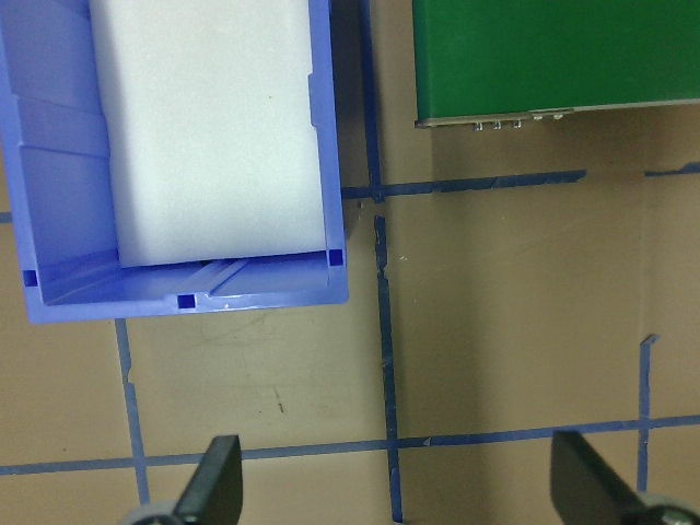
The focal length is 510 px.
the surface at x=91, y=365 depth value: 0.47m.
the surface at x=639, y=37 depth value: 0.36m.
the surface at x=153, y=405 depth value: 0.48m.
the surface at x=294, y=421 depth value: 0.48m.
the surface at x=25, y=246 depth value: 0.31m.
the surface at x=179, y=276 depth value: 0.39m.
